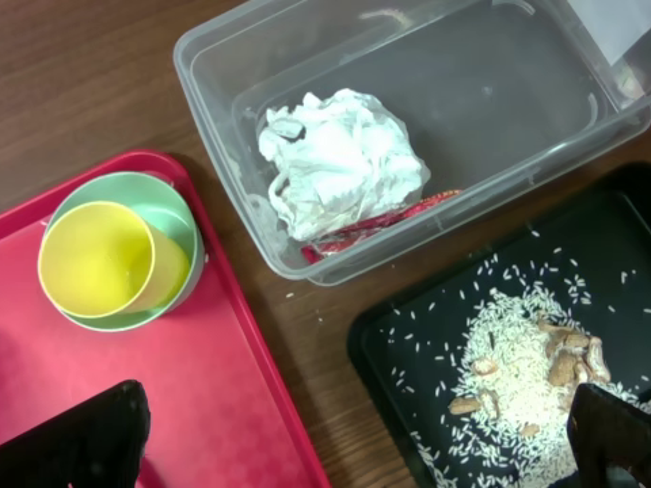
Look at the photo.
**Question:** Let me know the depth of the yellow-green cup.
**Answer:** About 32.8 cm

**Question:** To grasp the yellow-green cup, what opening width is needed?
**Answer:** About 8.4 cm

**Question:** What is the distance between the camera and the red serving tray?
**Answer:** About 35.5 cm

